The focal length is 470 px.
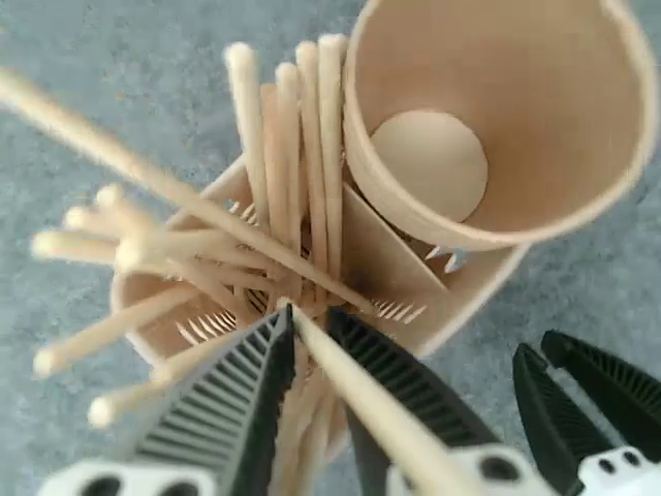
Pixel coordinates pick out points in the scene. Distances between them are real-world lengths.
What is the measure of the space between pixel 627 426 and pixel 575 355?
0.115ft

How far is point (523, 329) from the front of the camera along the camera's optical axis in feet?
0.938

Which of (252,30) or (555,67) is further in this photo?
(252,30)

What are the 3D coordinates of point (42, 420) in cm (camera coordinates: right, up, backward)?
(-15.9, -9.5, -26.0)

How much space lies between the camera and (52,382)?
264 millimetres

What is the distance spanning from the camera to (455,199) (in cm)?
17.7

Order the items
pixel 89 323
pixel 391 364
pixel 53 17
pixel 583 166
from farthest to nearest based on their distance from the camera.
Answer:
1. pixel 53 17
2. pixel 89 323
3. pixel 583 166
4. pixel 391 364

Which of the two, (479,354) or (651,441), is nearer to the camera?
(651,441)

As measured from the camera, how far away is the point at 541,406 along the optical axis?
0.186 metres

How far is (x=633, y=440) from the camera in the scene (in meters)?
0.191

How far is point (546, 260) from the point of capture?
0.294 metres

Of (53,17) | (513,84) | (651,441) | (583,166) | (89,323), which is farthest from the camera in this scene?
(53,17)

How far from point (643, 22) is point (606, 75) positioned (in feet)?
0.916

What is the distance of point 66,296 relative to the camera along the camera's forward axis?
27.3 cm

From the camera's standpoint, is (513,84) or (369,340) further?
(513,84)

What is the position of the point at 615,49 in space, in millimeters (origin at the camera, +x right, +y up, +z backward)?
(74, 51, -120)

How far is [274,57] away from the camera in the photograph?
30.7 cm

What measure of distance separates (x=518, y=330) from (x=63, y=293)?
27.2cm

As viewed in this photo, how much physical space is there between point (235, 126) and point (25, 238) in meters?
0.142

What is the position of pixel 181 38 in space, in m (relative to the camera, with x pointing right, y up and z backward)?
(-0.096, 0.138, -0.306)

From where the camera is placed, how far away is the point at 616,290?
0.294 metres

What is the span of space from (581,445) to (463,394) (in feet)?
0.368
